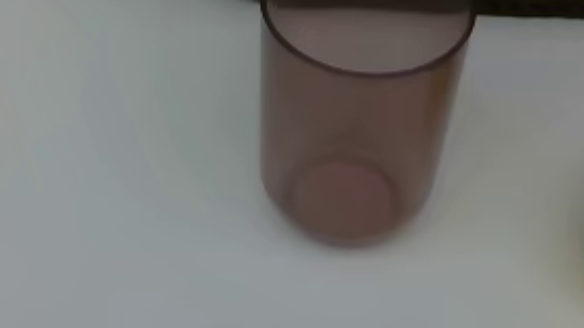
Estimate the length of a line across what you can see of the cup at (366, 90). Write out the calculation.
Physical size ≈ 6.2 cm
Endpoints: (261, 90), (454, 90)
Apparent size = 454 - 261 = 193 px
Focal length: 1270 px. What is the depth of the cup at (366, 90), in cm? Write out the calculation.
Distance from the camera = focal length × physical size / apparent size = 1270 × 6.2 / 193 = 40.8 cm
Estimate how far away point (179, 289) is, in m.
0.44
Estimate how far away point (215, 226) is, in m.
0.46
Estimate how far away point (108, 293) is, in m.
0.44
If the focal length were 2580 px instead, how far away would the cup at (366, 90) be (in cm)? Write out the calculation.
Distance from the camera = focal length × physical size / apparent size = 2580 × 6.2 / 193 = 82.9 cm
